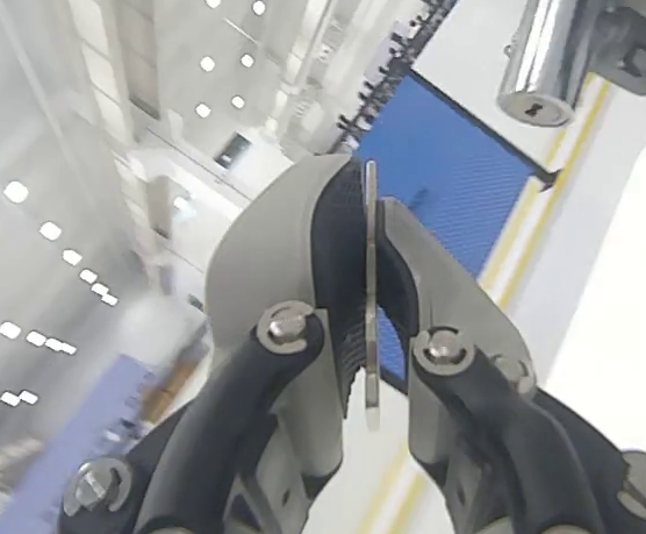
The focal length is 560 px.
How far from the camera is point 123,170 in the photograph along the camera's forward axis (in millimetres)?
7305

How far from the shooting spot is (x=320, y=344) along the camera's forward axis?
0.296 ft

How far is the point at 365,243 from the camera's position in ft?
0.378

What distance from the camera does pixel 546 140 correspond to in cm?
336.7

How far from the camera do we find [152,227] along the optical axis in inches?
302.87

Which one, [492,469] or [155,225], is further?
[155,225]

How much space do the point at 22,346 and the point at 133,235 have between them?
195.1 cm

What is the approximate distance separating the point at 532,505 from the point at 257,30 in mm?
7448

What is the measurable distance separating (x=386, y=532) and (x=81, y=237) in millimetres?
6541

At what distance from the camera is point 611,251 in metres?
0.629

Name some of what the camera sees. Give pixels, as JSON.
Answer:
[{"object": "key", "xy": [370, 317]}]

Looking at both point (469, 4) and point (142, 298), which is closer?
point (469, 4)

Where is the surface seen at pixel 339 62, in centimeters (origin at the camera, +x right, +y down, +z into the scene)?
(20.4, -251.3, 662.7)

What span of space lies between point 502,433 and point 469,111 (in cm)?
332.0

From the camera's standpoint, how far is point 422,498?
7.985 feet

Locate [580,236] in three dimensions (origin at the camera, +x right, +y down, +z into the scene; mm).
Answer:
(1209, -136, 2516)

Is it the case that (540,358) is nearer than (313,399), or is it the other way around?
(313,399)

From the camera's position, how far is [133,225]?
7844 millimetres
